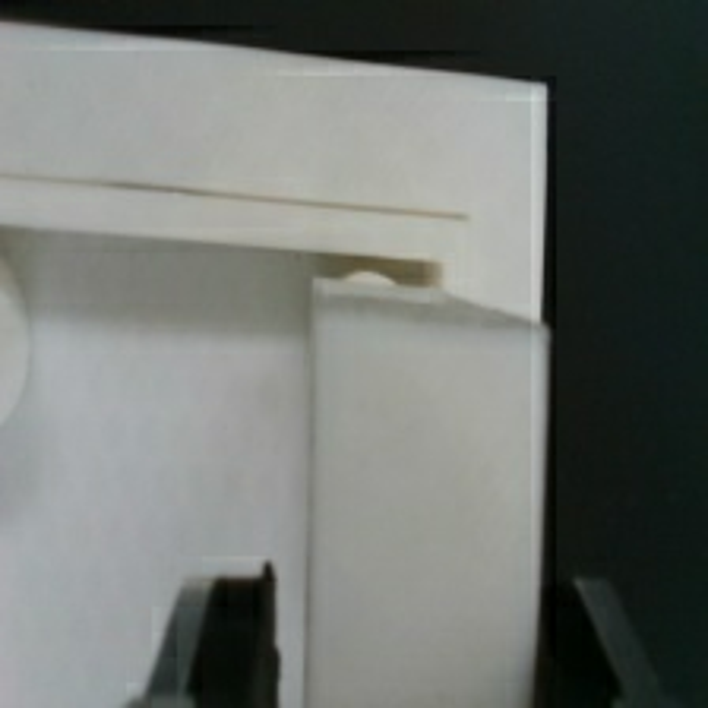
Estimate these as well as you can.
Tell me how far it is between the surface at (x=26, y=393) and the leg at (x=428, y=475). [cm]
Around 13.0cm.
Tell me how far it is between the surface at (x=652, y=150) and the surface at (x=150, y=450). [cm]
Around 16.8cm.
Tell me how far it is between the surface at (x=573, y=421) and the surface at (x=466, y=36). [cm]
Around 7.8cm.
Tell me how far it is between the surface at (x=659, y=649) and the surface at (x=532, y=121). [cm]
Around 11.5cm.
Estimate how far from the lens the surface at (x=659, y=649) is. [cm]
Around 17.1cm.
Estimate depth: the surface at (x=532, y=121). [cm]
Around 12.9cm.
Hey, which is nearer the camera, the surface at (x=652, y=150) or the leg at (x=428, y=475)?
The leg at (x=428, y=475).
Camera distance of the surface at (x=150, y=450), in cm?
Around 15.2cm.
